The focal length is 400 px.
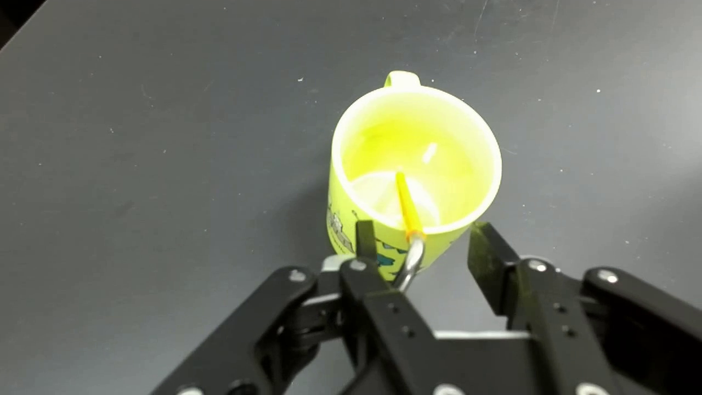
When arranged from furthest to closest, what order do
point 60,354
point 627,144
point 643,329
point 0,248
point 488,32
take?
point 488,32
point 627,144
point 0,248
point 60,354
point 643,329

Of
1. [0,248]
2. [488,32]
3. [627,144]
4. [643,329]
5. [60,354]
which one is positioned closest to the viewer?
[643,329]

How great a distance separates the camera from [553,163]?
1.063 feet

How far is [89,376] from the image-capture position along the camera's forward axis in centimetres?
23.4

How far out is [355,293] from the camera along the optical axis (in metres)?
0.109

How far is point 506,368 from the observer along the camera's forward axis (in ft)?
0.282

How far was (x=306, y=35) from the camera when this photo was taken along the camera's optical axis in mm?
360

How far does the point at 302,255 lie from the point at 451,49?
0.770 ft

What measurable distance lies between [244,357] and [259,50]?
31.4cm

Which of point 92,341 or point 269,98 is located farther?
point 269,98

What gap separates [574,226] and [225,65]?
12.03 inches

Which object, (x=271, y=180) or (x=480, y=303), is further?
(x=271, y=180)

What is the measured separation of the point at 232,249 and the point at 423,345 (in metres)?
0.213

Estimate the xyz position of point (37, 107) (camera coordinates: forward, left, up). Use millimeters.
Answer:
(306, 239, 70)

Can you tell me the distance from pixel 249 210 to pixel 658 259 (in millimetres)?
299

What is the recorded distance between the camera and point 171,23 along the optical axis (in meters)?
0.352

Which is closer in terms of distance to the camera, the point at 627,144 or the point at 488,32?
the point at 627,144

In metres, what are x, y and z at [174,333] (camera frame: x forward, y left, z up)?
(0.248, 0.110, -0.082)

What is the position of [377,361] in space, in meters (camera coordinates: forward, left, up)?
(0.089, -0.005, -0.036)

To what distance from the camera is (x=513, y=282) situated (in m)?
0.127

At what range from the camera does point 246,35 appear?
353 millimetres

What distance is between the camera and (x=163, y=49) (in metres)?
0.339

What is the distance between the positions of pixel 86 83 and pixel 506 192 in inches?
13.37
